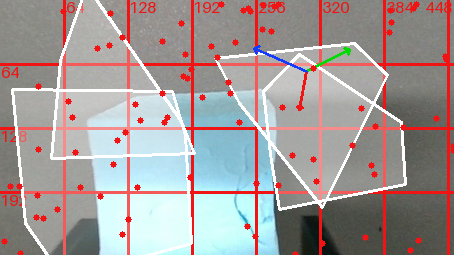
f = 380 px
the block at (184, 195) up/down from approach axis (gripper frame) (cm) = 4 up
